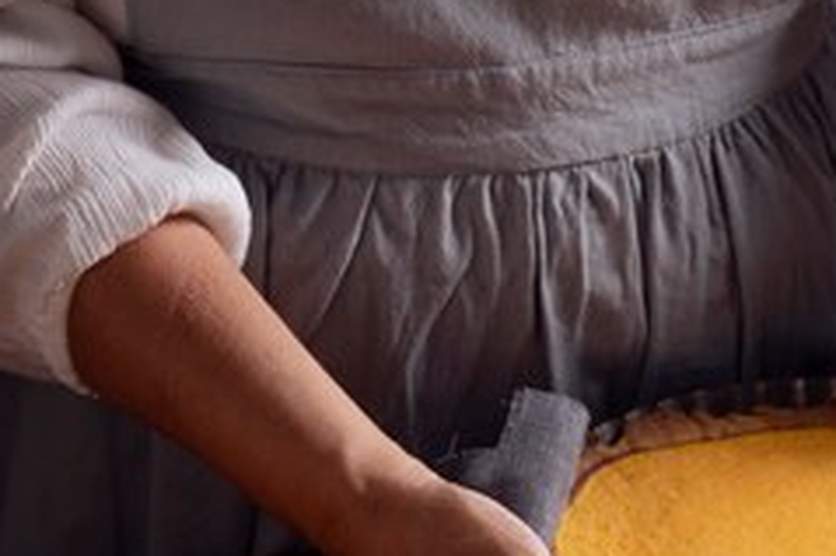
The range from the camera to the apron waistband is 6.7 feet.
